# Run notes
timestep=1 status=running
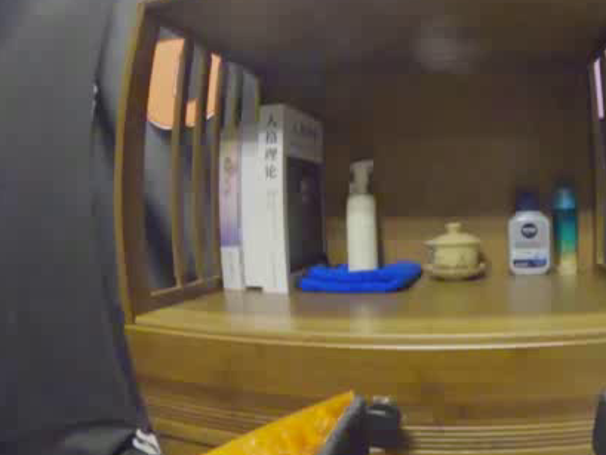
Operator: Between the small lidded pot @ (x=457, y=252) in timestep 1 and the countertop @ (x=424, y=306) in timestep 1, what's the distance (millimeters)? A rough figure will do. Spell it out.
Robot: one hundred sixty-four millimetres
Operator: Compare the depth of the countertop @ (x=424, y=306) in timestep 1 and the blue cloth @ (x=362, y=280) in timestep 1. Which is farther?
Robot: the blue cloth
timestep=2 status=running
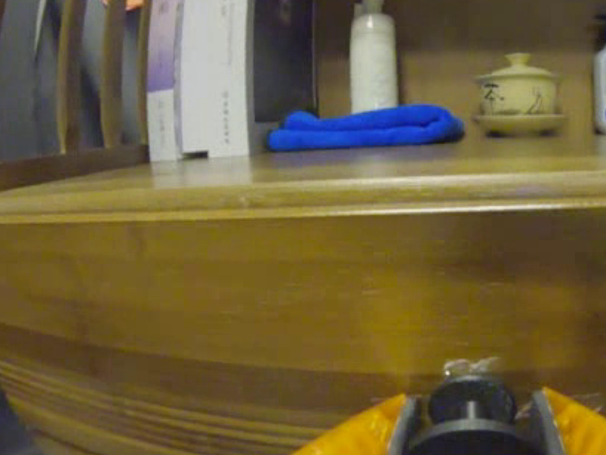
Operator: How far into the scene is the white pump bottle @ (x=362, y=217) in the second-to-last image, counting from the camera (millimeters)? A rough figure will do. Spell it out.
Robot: six hundred ninety-six millimetres
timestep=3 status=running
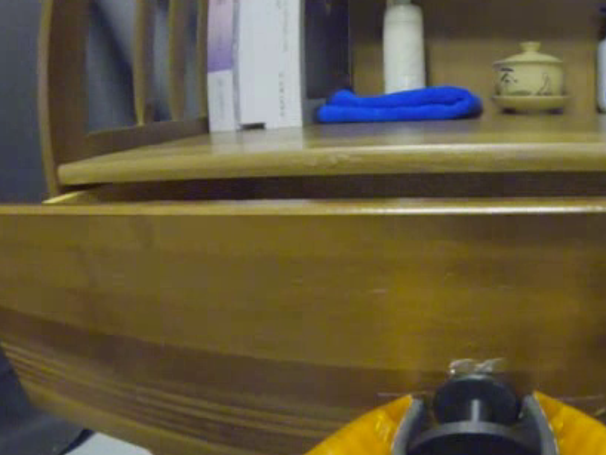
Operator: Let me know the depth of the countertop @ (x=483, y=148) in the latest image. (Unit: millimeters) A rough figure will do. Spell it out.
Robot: one hundred ninety-five millimetres
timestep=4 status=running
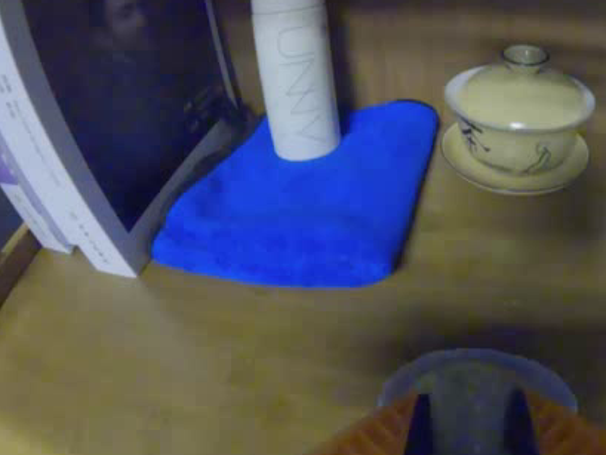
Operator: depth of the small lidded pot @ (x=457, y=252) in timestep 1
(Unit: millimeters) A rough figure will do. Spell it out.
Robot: six hundred twenty-two millimetres
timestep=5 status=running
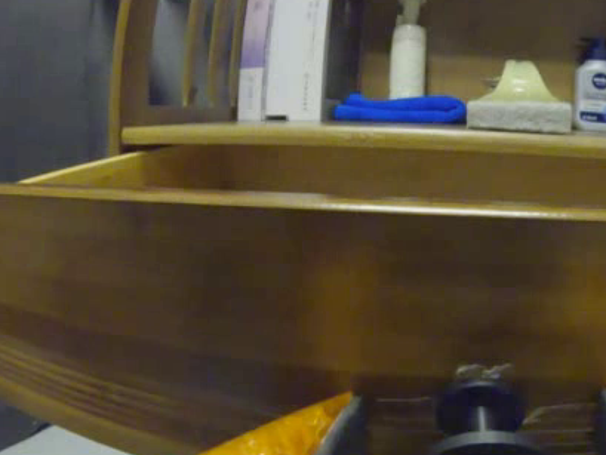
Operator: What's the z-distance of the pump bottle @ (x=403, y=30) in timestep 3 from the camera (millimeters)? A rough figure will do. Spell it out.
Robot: four hundred sixty-five millimetres
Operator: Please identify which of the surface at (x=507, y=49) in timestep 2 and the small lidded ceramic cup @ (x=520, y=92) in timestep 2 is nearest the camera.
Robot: the small lidded ceramic cup @ (x=520, y=92) in timestep 2
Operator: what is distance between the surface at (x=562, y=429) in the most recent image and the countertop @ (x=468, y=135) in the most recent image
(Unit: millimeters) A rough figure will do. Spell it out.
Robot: two hundred two millimetres
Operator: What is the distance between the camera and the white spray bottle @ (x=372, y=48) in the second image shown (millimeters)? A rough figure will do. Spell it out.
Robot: four hundred seventeen millimetres
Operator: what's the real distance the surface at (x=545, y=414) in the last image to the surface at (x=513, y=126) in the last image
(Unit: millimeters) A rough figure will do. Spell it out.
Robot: two hundred twenty-one millimetres
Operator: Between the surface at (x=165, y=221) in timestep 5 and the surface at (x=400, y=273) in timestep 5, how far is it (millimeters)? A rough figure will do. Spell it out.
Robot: seventy-seven millimetres
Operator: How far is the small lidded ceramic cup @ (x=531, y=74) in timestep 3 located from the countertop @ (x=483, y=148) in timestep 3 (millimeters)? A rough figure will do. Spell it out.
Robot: two hundred eighty-one millimetres
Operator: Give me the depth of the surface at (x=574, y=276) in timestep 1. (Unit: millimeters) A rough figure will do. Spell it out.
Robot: five hundred seventy-nine millimetres
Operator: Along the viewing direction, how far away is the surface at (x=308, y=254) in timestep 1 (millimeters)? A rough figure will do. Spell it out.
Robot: six hundred ninety-three millimetres
